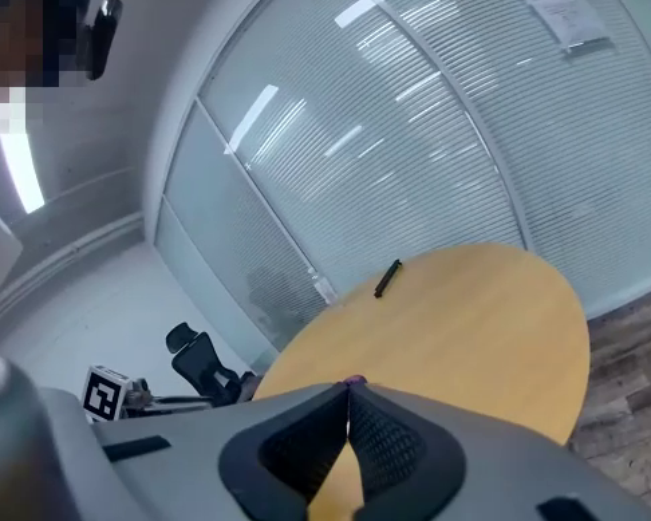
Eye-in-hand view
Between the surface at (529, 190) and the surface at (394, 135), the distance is 59 cm.
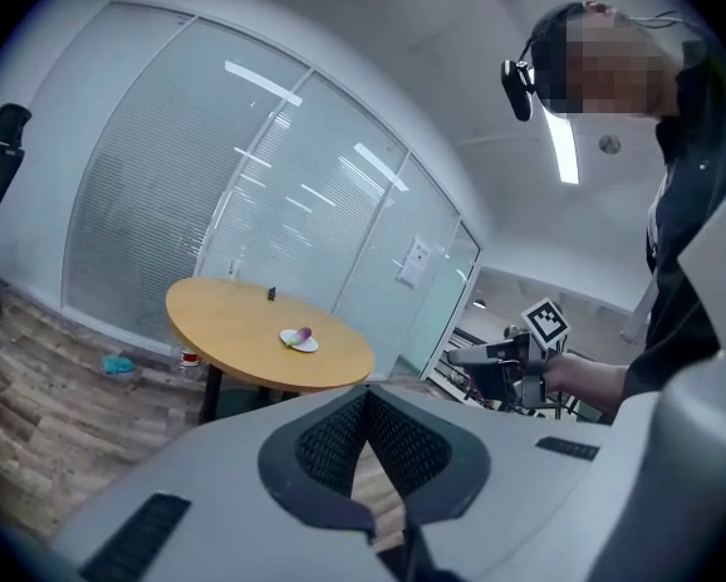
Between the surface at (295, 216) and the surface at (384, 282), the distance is 101 cm.
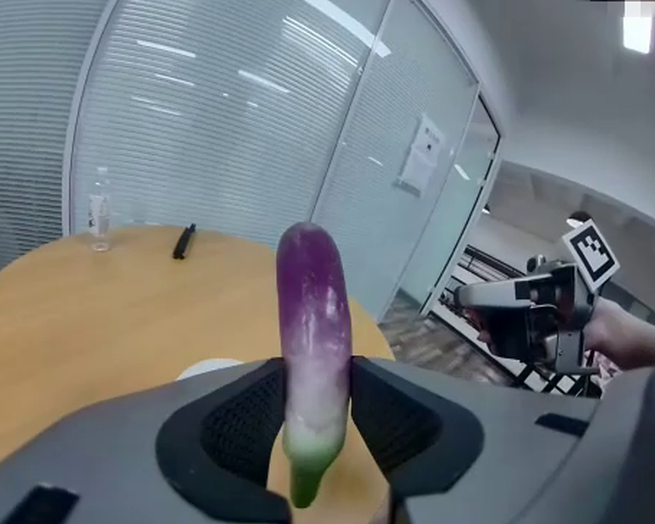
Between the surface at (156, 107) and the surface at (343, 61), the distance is 83 cm.
